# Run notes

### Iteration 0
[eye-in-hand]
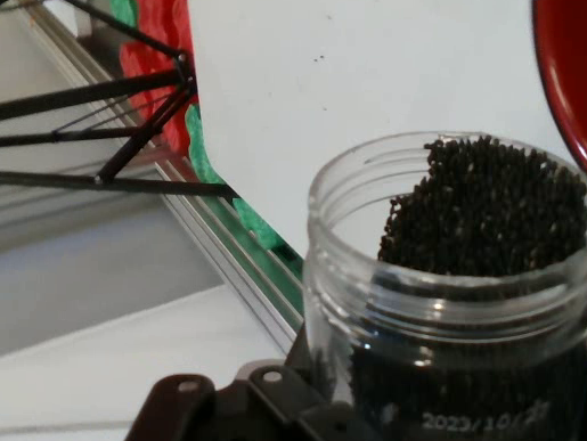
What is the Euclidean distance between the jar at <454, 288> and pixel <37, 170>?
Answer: About 115 cm.
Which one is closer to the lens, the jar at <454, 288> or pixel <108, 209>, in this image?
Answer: The jar at <454, 288> is nearer the lens.
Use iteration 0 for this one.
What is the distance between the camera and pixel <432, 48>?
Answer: The camera is 40 cm from pixel <432, 48>.
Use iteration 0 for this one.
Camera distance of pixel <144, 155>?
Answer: Roughly 114 cm from the viewpoint.

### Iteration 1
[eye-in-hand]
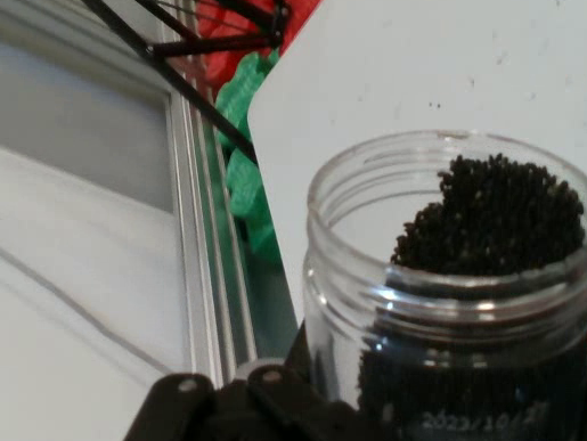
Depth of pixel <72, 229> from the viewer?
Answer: It's roughly 81 cm from the lens.

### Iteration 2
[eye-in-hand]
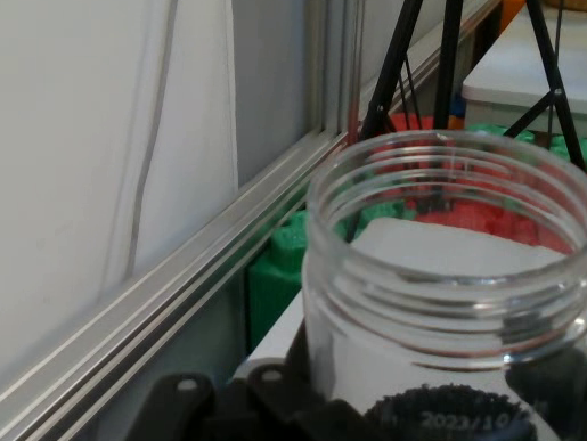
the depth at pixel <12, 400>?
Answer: 59 cm.
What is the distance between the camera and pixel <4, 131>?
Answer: 60 cm or so.
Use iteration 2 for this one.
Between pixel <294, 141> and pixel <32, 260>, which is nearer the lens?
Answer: pixel <32, 260>
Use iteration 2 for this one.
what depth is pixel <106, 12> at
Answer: Roughly 69 cm.

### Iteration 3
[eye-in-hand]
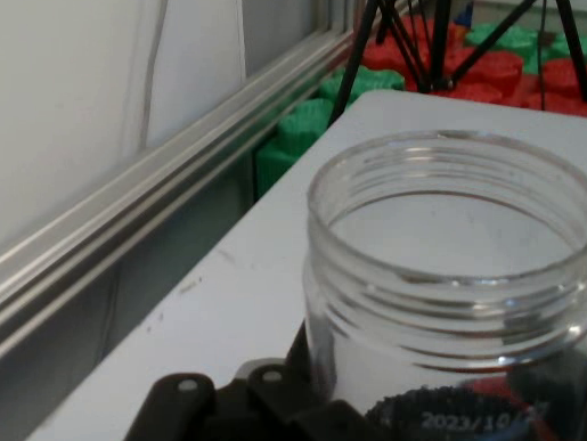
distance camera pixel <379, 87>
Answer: Roughly 109 cm from the viewpoint.
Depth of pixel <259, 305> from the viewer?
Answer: Somewhere near 55 cm.
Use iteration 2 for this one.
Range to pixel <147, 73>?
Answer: Approximately 77 cm.
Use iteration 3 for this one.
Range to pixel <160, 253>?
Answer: Maybe 93 cm.
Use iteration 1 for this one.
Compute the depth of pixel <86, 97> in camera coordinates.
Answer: About 102 cm.
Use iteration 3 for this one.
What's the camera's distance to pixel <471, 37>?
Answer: It's 130 cm away.
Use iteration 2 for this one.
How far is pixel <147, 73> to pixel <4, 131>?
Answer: Roughly 21 cm in a straight line.
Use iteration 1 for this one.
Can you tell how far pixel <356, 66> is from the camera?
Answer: Roughly 64 cm.
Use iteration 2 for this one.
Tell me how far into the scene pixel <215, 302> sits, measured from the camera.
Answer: It's about 101 cm away.
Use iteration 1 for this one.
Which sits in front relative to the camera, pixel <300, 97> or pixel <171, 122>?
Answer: Pixel <300, 97> is closer.
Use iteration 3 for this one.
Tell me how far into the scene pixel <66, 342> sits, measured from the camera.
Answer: It's roughly 79 cm from the lens.
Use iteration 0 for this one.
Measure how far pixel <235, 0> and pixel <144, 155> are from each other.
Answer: About 57 cm.
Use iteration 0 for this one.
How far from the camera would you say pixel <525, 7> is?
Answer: The depth is 33 cm.
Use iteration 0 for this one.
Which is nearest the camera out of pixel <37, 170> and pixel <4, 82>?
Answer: Pixel <37, 170>, it seems.
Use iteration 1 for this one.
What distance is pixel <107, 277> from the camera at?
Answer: I'd estimate 79 cm.
